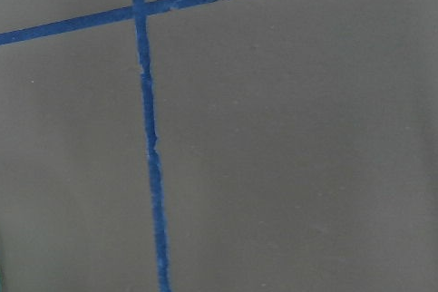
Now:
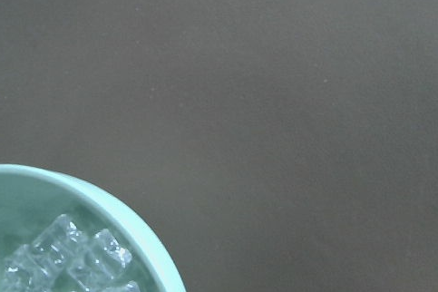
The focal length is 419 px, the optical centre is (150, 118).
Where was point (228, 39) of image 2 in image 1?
[28, 147]
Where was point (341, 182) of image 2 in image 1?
[66, 233]
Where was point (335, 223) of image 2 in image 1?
[60, 253]
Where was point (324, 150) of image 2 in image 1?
[61, 216]
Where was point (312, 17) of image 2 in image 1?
[66, 146]
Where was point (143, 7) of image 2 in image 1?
out of view
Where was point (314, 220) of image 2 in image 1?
[52, 250]
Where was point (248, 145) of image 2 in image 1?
[30, 205]
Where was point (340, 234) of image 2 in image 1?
[61, 259]
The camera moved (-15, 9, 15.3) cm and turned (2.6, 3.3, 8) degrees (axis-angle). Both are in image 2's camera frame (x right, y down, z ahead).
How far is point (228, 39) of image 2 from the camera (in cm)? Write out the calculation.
Match in image 1: (28, 147)
Lens distortion: small
Without the rotation = (28, 147) rotated by (-2.6, -3.3, -8) degrees = (7, 186)
Shift in x = 7 - 228 = -221 px
Pixels from centre = 7 - 150 = -143 px
Depth = (focal length × move right - pixels from centre × move ahead) / shift = (419 × (-15) - (-143) × 15.3) / (-221) = (-6285 - (-2187.9)) / (-221) = -4097.1 / (-221) = 18.5 cm
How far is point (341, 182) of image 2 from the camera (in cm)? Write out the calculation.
Match in image 1: (66, 233)
Lens distortion: small
Without the rotation = (66, 233) rotated by (-2.6, -3.3, -8) degrees = (58, 268)
Shift in x = 58 - 341 = -283 px
Pixels from centre = 58 - 150 = -92 px
Depth = (focal length × move right - pixels from centre × move ahead) / shift = (419 × (-15) - (-92) × 15.3) / (-283) = (-6285 - (-1407.6)) / (-283) = -4877.4 / (-283) = 17.2 cm
